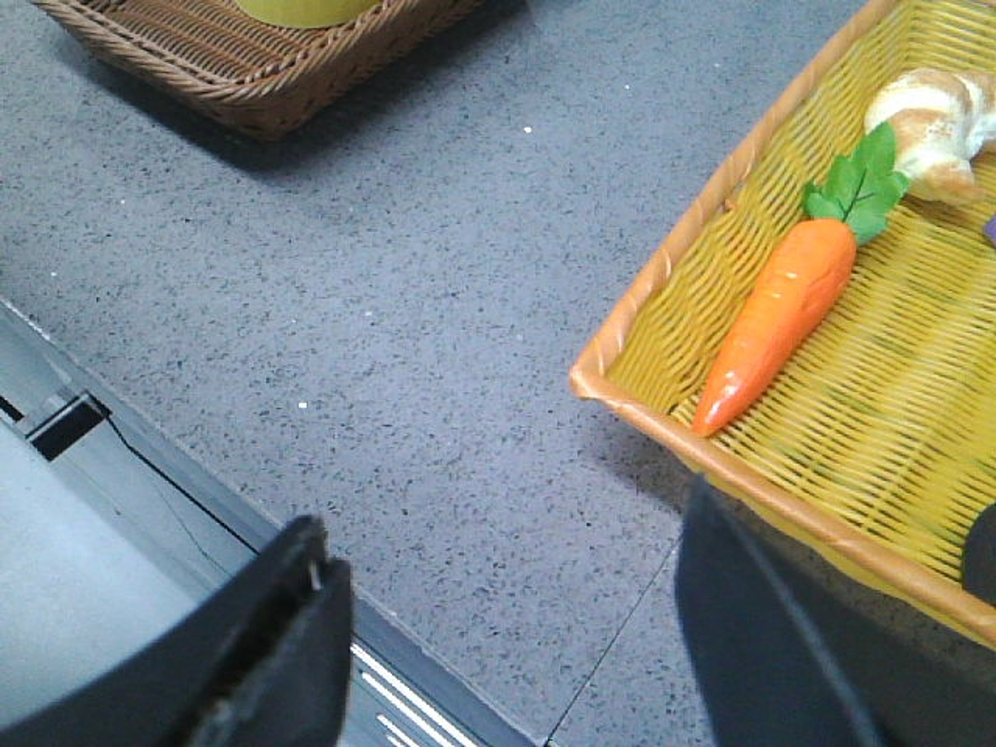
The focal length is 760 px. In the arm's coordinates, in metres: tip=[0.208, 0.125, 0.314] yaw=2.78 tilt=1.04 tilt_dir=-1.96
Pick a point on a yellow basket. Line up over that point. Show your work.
Yellow basket: at (862, 455)
Going straight down, the gripper lands: below the picture
Offset right in the picture ~ 0.170 m
Offset up in the picture ~ 0.136 m
Picture right, in the arm's axes = (cos(yaw), sin(yaw)) = (cos(2.78), sin(2.78)) = (-0.935, 0.354)
Picture up, in the arm's axes = (-sin(yaw), cos(yaw)) = (-0.354, -0.935)
Move = offset right * picture right + offset up * picture up = 0.170 * (-0.935, 0.354) + 0.136 * (-0.354, -0.935) = (-0.207, -0.067) m
New position = tip + move = (0.208, 0.125) + (-0.207, -0.067) = (0.001, 0.058) m
Length of the move = sqrt((-0.207)**2 + (-0.067)**2) = 0.218 m
Lined up to begin with (within 0.02 m)? 0.218 >= 0.02, so no
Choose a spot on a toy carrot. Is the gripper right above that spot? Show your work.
Toy carrot: at (803, 279)
Going straight down, the gripper lands: below the picture
Offset right in the picture ~ 0.149 m
Offset up in the picture ~ 0.210 m
Picture right, in the arm's axes = (cos(yaw), sin(yaw)) = (cos(2.78), sin(2.78)) = (-0.935, 0.354)
Picture up, in the arm's axes = (-sin(yaw), cos(yaw)) = (-0.354, -0.935)
Move = offset right * picture right + offset up * picture up = 0.149 * (-0.935, 0.354) + 0.210 * (-0.354, -0.935) = (-0.214, -0.144) m
New position = tip + move = (0.208, 0.125) + (-0.214, -0.144) = (-0.006, -0.019) m
Length of the move = sqrt((-0.214)**2 + (-0.144)**2) = 0.258 m
Lined up (within 0.02 m)? 0.258 >= 0.02, so no
